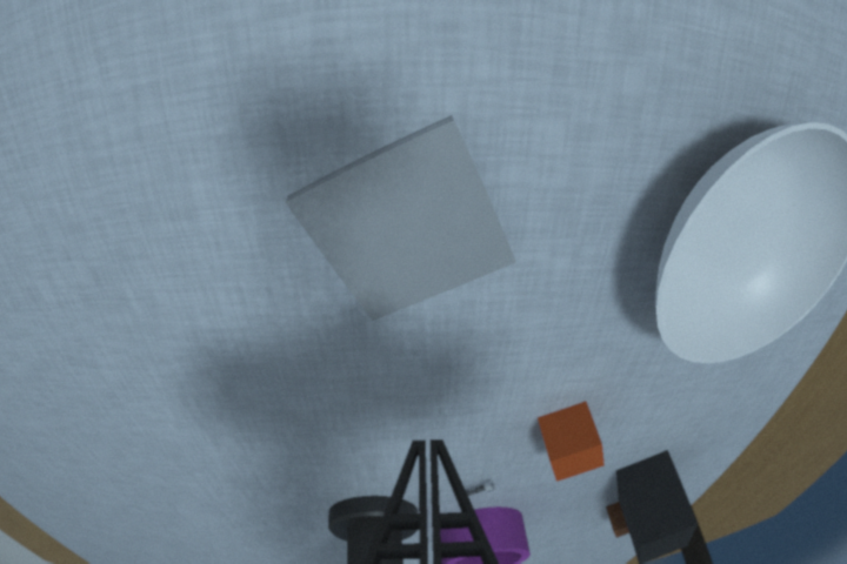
**Which lies nearer to the arm's fingertips, the cube located at column 572, row 441 or the roll of tape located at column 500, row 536?
(a) the roll of tape
(b) the cube**
b

**In a straight line, how far is the bolt from the fingertips?
(a) 5.9 in
(b) 2.9 in
(c) 12.0 in**
c

**The spot at column 767, row 311 — how far ahead of the fingertips along the approach axis?
(a) 4.3 in
(b) 9.1 in**
a

**In which direction and by how much should the end effector translate sideways to align with the tile located at column 405, row 221?**
0.3 in to the left.

